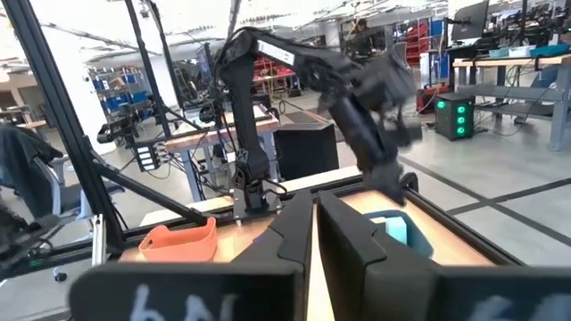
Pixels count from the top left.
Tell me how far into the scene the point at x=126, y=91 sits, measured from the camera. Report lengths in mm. Roughly 4396 mm.
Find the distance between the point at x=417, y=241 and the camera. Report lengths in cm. Roughly 49.5 cm.
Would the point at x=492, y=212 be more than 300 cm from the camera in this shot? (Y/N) N.
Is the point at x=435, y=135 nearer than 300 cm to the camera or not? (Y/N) N.
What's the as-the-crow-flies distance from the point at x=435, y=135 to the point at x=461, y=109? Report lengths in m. Roughly 0.495 m.
